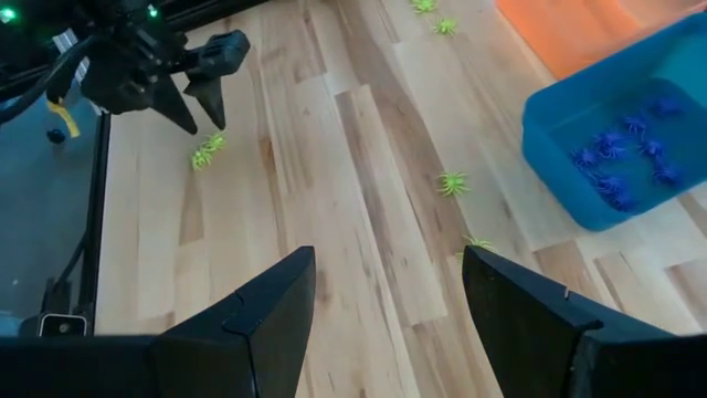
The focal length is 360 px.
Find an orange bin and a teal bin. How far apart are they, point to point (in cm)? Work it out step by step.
Orange bin: at (576, 31), depth ≈ 40.3 cm
Teal bin: at (614, 122), depth ≈ 34.7 cm
Offset in the image plane ≈ 11.5 cm
Depth offset = 40.3 − 34.7 = 5.6 cm
Straight-line distance = √(offset in the image plane² + depth offset²) = √(11.5² + 5.6²) = 12.8 cm
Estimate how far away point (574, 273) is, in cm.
30.5
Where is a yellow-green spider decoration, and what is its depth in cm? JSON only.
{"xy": [453, 178], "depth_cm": 36.3}
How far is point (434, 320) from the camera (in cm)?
31.3
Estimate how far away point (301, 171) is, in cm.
40.4
